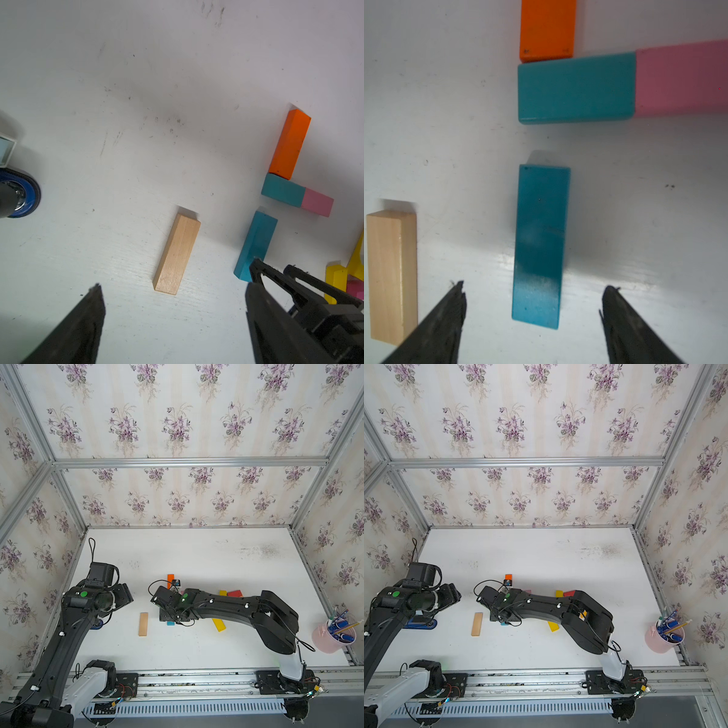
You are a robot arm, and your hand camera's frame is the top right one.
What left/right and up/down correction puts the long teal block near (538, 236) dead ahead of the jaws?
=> right by 0.0 in / up by 0.3 in
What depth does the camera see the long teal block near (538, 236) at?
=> 4.6 in
